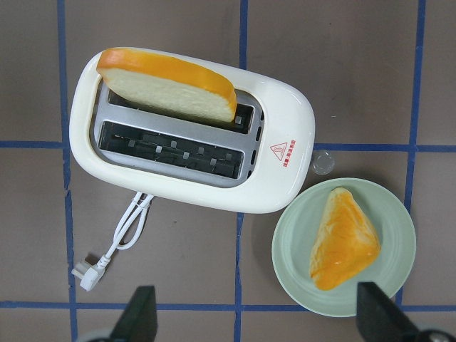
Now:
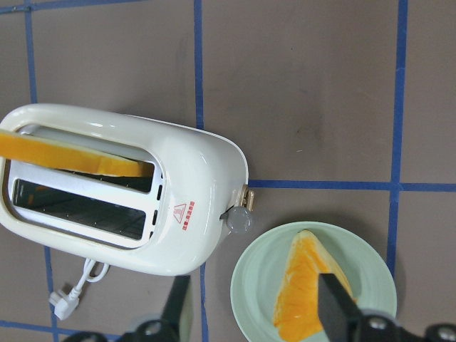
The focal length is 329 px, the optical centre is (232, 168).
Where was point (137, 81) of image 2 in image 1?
[180, 45]
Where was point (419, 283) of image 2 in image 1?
[428, 231]
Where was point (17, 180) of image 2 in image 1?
[104, 123]
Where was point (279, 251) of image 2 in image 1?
[313, 209]
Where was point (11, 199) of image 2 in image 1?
[97, 141]
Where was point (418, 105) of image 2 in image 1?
[432, 78]
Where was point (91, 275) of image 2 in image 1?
[120, 243]
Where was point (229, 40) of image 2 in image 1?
[274, 11]
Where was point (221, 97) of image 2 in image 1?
[264, 64]
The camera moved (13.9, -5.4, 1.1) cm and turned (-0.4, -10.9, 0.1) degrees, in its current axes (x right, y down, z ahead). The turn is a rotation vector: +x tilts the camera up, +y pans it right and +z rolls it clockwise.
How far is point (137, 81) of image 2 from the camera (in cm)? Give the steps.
In image 1: (180, 45)
Lens distortion: small
Without the rotation = (180, 45) rotated by (0.4, 10.9, -0.1) degrees = (243, 44)
Disparity in x = 243 - 137 = 106 px
Pixels from centre = 243 - 232 = 11 px
Depth = (focal length · move right - pixels from centre · move ahead) / disparity = (329 · 13.9 - 11 · 1.1) / 106 = (4573.1 - 12.1) / 106 = 4561 / 106 = 43.0 cm
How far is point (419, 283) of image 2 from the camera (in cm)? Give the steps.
In image 1: (428, 231)
Lens distortion: small
Without the rotation = (428, 231) rotated by (0.4, 10.9, -0.1) degrees = (525, 237)
Disparity in x = 525 - 419 = 106 px
Pixels from centre = 525 - 232 = 293 px
Depth = (focal length · move right - pixels from centre · move ahead) / disparity = (329 · 13.9 - 293 · 1.1) / 106 = (4573.1 - 322.3) / 106 = 4250.8 / 106 = 40.1 cm
